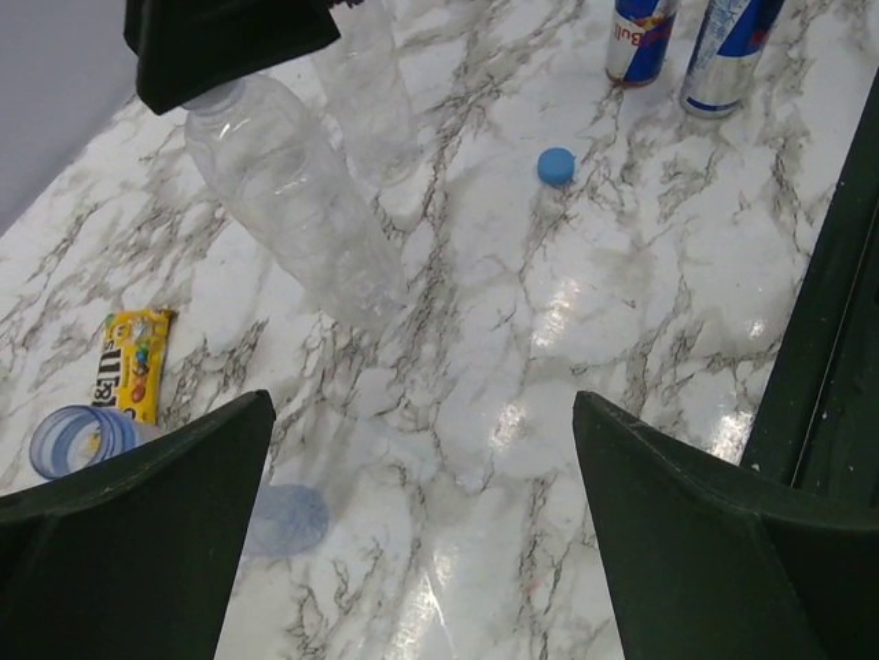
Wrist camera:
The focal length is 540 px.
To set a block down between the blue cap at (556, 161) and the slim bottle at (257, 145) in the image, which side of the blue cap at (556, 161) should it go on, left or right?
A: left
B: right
A
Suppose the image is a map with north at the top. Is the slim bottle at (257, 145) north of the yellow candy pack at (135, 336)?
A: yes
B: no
A
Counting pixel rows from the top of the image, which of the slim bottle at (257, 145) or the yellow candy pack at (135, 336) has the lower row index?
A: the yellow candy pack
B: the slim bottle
B
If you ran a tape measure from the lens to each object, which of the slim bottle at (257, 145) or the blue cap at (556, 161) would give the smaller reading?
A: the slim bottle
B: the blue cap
A
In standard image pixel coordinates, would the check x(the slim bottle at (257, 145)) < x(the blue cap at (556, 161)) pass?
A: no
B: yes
B
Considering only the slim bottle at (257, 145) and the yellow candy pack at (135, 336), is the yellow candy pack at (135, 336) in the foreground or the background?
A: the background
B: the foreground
A
